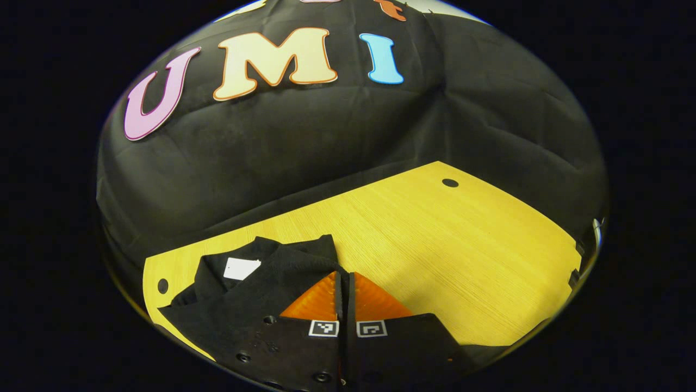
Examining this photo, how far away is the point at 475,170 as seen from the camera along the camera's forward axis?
0.778 meters

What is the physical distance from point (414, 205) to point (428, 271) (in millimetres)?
188

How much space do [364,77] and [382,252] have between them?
1.766 ft

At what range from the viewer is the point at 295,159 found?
1.417 ft

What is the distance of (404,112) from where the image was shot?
20.42 inches

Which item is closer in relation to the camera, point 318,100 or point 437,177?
point 318,100

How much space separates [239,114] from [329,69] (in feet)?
0.909

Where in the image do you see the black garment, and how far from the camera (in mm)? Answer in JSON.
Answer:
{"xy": [261, 273], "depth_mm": 201}

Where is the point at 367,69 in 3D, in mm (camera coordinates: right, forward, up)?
(63, 393, 453)

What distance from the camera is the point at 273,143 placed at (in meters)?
0.385

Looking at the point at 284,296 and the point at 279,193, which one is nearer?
the point at 284,296

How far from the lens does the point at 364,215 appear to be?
358mm

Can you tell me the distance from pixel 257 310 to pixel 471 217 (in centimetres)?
44.1

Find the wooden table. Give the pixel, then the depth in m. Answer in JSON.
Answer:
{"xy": [435, 239], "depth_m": 0.278}

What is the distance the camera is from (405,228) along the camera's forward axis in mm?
312

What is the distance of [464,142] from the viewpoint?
67.8 centimetres

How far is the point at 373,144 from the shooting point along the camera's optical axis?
0.523 metres

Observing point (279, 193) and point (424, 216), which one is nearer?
point (424, 216)

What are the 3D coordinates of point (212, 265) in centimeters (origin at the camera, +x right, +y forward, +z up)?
(-25.4, 22.4, -14.5)
